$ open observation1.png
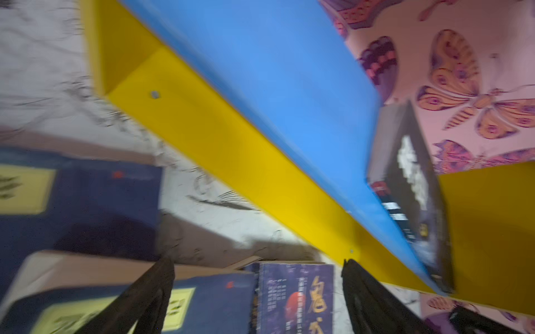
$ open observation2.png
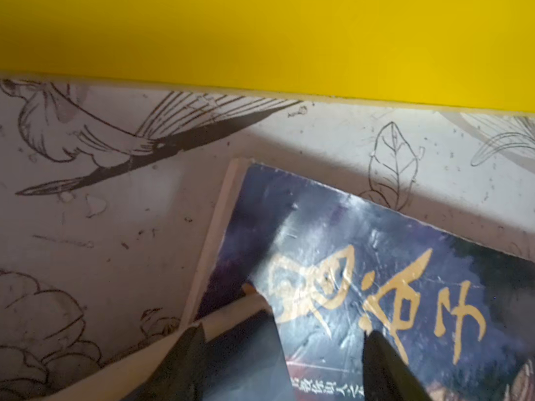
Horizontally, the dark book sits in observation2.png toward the right.
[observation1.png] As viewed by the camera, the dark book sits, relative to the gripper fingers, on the right.
